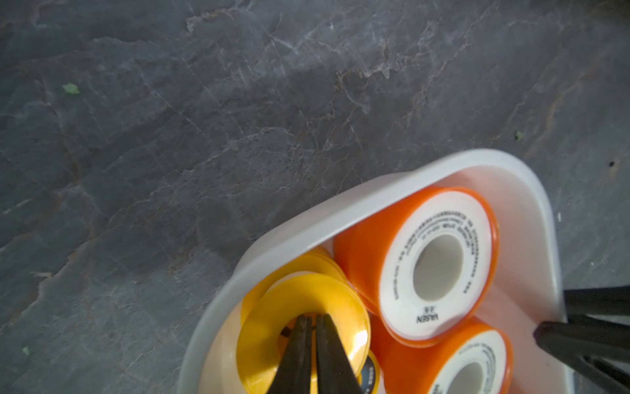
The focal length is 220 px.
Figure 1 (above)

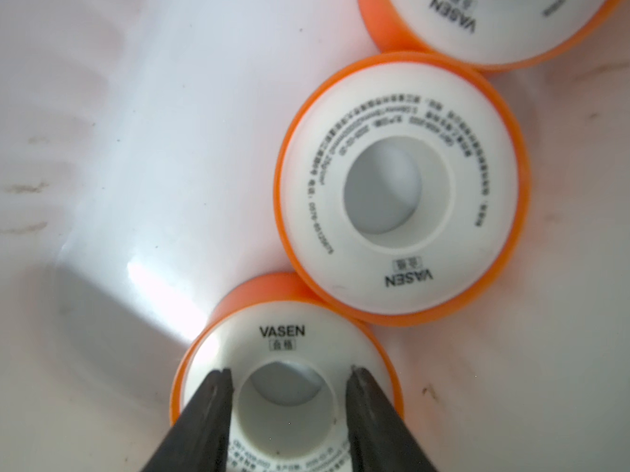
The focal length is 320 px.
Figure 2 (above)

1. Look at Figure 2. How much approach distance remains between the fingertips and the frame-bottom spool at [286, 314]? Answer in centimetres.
0.9 centimetres
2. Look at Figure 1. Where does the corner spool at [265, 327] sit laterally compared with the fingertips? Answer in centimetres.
left 1.9 centimetres
